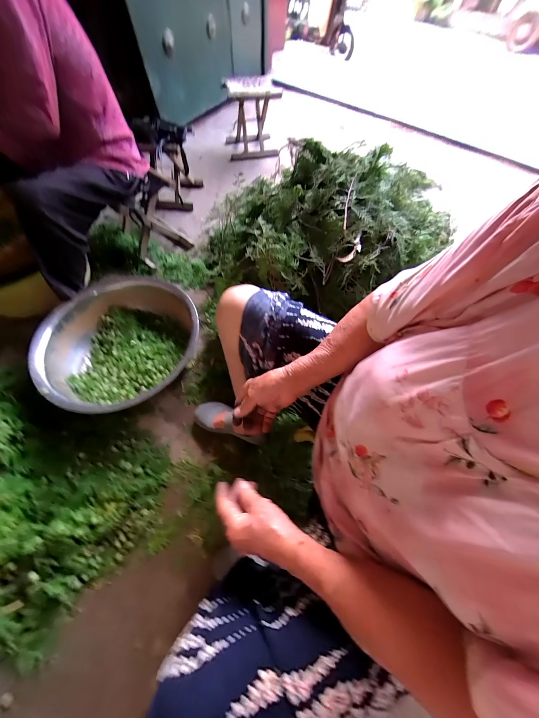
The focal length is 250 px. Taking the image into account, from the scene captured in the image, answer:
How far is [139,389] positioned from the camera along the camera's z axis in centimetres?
72.0

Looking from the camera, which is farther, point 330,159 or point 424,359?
point 330,159

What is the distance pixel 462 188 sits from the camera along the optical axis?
4.084 feet

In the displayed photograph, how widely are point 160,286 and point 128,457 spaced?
20.63 inches

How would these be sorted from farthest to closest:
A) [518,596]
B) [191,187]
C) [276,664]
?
[191,187]
[276,664]
[518,596]

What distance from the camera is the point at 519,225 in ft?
0.56

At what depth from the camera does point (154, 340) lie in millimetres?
822

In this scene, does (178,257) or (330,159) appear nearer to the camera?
(330,159)

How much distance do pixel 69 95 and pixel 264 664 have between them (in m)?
1.15

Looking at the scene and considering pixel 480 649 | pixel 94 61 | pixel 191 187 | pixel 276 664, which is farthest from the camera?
pixel 191 187

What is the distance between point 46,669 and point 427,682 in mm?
754

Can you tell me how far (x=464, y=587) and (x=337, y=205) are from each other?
716mm

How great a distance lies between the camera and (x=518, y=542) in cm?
15.0

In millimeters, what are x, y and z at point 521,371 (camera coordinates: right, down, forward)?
(167, 8, 164)

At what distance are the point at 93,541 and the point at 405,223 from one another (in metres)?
1.14

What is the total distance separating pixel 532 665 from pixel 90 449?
0.84 m

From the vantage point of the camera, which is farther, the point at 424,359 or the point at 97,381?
the point at 97,381

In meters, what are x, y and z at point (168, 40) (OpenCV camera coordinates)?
(-0.479, -1.509, 1.169)

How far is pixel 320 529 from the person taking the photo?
1.155 feet

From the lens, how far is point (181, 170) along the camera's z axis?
109.8 cm

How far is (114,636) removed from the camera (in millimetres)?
524

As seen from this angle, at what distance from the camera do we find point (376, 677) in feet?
0.78

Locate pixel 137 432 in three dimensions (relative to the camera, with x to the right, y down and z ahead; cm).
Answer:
(-38.9, 21.6, 73.2)
